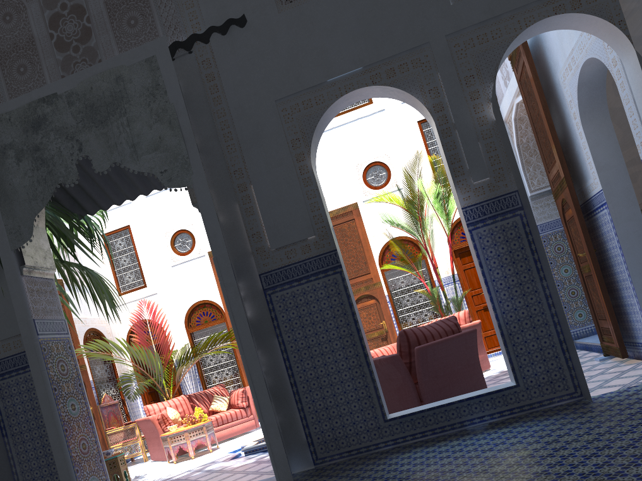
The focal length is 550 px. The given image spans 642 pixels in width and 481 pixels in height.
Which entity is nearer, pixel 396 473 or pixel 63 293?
pixel 396 473

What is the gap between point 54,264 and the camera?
330 centimetres

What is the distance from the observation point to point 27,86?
138 inches

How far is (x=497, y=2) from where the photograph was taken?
10.0 ft

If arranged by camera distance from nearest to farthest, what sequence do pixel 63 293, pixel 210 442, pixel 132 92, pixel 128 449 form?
pixel 132 92 < pixel 63 293 < pixel 210 442 < pixel 128 449

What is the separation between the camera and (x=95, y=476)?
2955 mm

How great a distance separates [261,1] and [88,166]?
1553mm

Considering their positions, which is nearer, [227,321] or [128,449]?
[128,449]

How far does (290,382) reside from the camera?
295cm

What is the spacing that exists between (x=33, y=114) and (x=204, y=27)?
1055mm

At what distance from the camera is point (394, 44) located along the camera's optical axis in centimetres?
312

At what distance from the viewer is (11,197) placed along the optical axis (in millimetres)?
3081

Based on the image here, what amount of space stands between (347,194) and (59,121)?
5.05 meters

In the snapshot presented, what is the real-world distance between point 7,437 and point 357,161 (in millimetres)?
5715

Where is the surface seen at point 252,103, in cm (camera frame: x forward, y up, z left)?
(322, 75, 38)

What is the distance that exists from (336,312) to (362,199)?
4.92 metres

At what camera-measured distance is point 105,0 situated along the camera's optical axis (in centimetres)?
348

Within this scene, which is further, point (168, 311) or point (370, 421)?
point (168, 311)

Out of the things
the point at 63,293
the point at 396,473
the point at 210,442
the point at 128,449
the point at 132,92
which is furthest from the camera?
the point at 128,449

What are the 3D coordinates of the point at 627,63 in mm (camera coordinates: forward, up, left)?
(2865, 850, -1491)

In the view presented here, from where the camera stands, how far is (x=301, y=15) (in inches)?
128

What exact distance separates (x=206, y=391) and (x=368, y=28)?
200 inches

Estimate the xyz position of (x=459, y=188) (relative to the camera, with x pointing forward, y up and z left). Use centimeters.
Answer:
(295, 26, -72)
